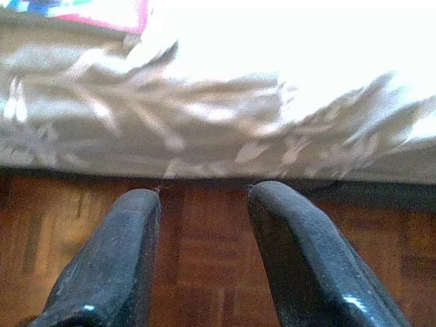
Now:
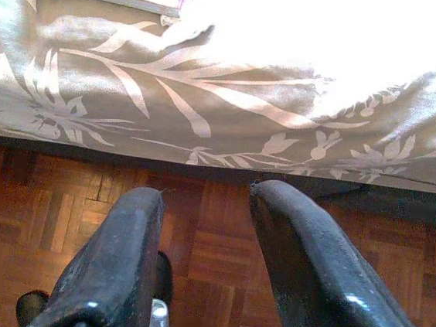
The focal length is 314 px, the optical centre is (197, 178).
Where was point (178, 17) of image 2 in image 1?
[139, 39]
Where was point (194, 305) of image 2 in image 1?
[187, 307]
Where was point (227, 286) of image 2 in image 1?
[216, 289]
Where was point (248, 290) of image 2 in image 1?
[240, 289]
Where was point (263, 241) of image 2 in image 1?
on the gripper
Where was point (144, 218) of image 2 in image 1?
on the gripper
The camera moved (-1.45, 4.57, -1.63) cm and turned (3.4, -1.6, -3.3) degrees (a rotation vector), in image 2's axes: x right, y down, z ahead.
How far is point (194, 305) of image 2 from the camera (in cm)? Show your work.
In image 1: (187, 307)
Lens distortion: small
Corrected for the turn = (187, 307) rotated by (-3.4, 1.6, 3.3) degrees = (187, 329)
Disparity in y = 329 − 305 = 24 px
Pixels from centre = 329 − 178 = 151 px
Depth = (focal length × move down − pixels from centre × move ahead) / disparity = (314 × 4.57 − 151 × (-1.63)) / 24 = (1434.98 − (-246.13)) / 24 = 1681.11 / 24 = 70.0 cm
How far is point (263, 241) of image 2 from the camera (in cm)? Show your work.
In image 1: it moves with the camera, so can't triangulate
Estimated depth ≈ 9.6 cm
